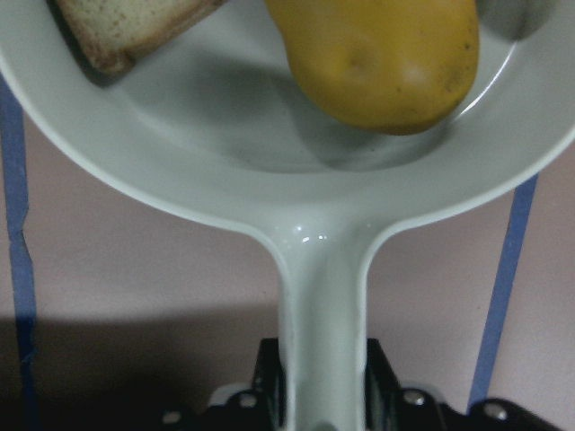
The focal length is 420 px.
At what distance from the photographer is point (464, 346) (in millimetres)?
226

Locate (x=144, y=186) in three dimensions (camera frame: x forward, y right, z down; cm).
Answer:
(13.9, -4.8, -1.0)

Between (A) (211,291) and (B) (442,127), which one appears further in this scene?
(A) (211,291)

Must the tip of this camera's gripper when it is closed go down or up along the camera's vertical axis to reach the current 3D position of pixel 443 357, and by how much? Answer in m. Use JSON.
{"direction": "down", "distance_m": 0.020}

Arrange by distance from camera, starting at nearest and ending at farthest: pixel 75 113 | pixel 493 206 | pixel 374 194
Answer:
1. pixel 75 113
2. pixel 374 194
3. pixel 493 206

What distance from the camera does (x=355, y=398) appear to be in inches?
5.37

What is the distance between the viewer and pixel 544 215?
21.1cm

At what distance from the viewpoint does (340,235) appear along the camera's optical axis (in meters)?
0.151

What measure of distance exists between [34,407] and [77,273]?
0.264 feet

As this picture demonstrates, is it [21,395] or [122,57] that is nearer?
[122,57]

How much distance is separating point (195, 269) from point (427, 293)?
119 mm

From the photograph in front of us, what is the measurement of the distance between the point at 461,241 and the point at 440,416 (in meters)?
0.121

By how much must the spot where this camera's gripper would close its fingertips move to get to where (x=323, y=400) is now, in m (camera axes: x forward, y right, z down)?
(-0.023, 0.000, 0.003)

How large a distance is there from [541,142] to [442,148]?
0.040 meters

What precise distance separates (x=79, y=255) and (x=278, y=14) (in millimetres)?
142

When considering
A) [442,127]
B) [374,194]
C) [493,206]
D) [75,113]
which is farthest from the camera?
[493,206]

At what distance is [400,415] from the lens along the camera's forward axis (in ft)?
0.349

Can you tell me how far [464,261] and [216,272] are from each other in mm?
126

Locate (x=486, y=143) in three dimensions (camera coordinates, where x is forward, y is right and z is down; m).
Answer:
(0.163, 0.077, -0.028)

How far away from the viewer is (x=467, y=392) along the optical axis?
0.233 m

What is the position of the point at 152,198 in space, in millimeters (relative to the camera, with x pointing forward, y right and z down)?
(136, -45, -5)

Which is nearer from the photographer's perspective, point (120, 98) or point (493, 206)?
point (120, 98)

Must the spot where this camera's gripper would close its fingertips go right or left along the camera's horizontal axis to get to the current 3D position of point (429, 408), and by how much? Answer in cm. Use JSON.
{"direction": "right", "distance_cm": 2.5}

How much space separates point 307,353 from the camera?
0.459ft

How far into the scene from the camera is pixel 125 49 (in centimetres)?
15.1

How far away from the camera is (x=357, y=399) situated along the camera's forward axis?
0.136 meters

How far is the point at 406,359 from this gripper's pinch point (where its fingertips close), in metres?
0.085
